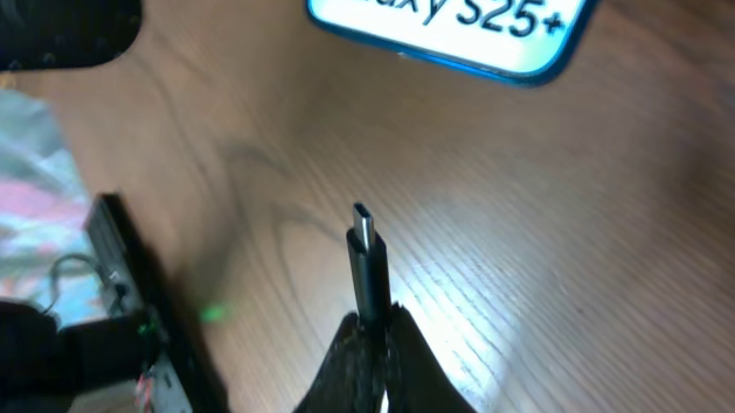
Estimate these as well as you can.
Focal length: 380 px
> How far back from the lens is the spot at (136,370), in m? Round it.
0.35 metres
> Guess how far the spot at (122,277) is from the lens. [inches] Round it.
16 inches
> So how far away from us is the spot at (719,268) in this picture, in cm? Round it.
16 centimetres
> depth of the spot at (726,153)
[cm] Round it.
16 centimetres
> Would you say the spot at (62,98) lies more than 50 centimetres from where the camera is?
yes
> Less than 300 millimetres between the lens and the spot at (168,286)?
no
